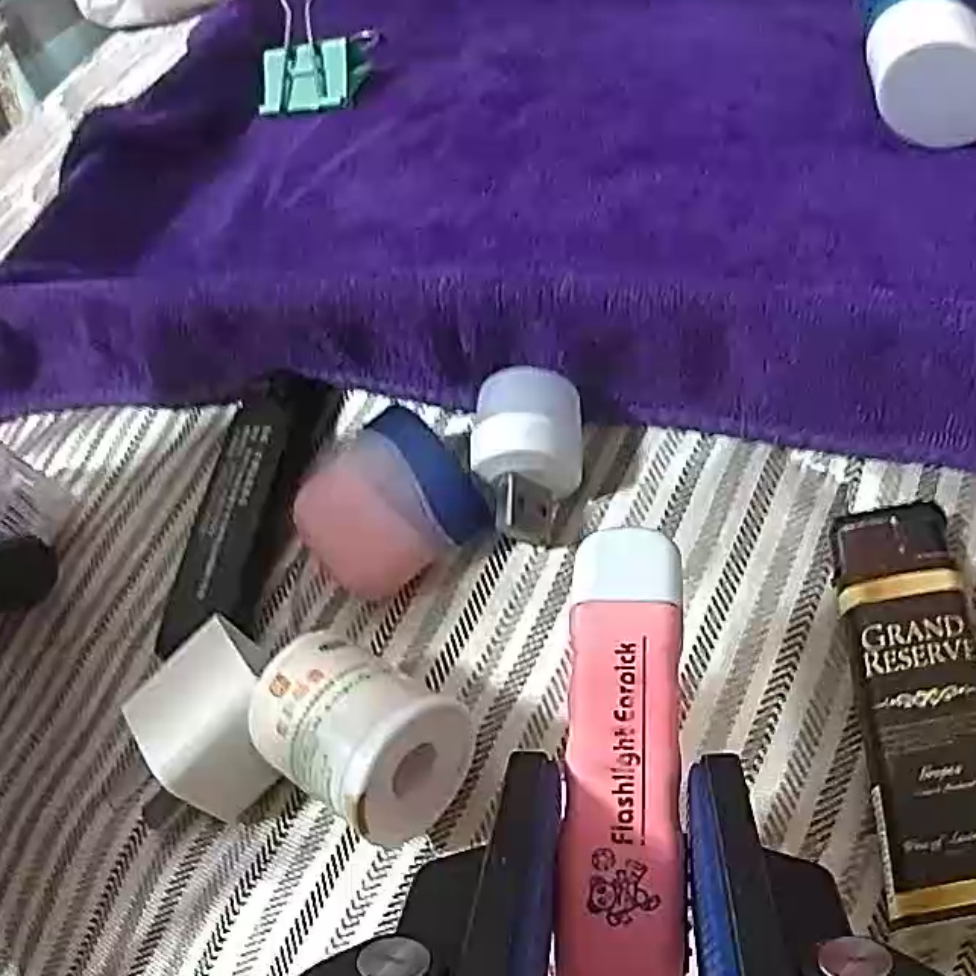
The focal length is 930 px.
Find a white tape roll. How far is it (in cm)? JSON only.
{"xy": [362, 726], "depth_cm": 14.7}
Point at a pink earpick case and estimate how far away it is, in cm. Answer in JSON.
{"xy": [624, 817], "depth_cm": 11.0}
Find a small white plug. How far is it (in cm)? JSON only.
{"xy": [521, 445], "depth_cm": 18.2}
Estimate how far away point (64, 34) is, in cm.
48.1
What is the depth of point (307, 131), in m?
0.30
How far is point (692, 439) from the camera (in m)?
0.20
